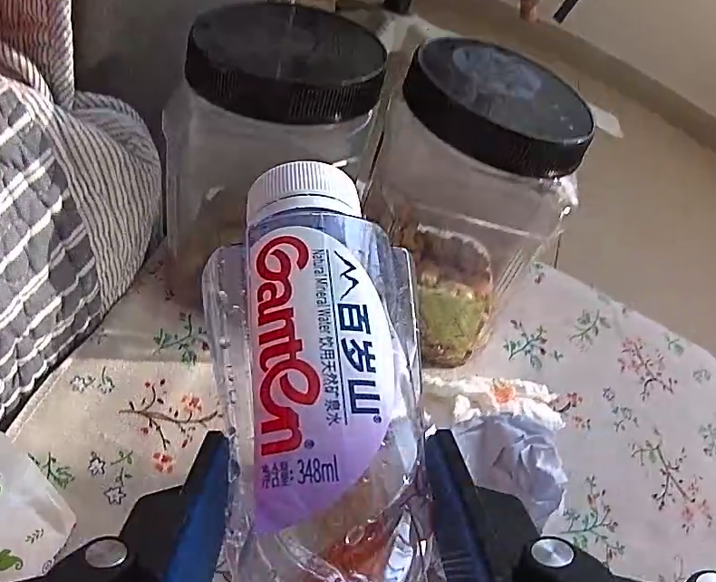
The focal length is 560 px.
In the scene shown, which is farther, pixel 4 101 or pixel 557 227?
pixel 557 227

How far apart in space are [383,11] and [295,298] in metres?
0.975

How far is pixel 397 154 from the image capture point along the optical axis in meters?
0.244

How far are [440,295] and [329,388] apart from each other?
204 mm

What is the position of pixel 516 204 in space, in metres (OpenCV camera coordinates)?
(0.071, -0.039, 0.243)

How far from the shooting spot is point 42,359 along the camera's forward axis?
25.1cm

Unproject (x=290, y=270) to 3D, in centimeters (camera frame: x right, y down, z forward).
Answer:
(-1.5, -0.5, 12.3)

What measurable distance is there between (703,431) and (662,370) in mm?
57

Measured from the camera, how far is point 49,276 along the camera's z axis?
22.8cm

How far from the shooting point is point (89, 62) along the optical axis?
22.3cm

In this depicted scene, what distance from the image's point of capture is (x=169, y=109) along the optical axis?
23.5 centimetres

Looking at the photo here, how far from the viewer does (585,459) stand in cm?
30.7

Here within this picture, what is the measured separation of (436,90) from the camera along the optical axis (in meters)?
0.222

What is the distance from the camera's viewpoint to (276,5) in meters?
0.254

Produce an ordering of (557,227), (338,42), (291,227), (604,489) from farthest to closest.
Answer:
1. (604,489)
2. (557,227)
3. (338,42)
4. (291,227)

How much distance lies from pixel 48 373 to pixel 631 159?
1268mm

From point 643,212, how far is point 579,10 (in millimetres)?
731

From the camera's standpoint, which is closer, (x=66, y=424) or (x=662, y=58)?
(x=66, y=424)

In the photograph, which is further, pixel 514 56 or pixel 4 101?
pixel 514 56

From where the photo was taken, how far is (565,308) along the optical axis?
385 mm

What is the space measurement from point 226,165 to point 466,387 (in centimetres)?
16.5

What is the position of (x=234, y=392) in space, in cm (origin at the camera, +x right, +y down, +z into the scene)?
(-2.8, 2.3, 12.2)

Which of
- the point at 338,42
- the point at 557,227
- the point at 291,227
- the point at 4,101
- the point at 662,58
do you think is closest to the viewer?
the point at 291,227
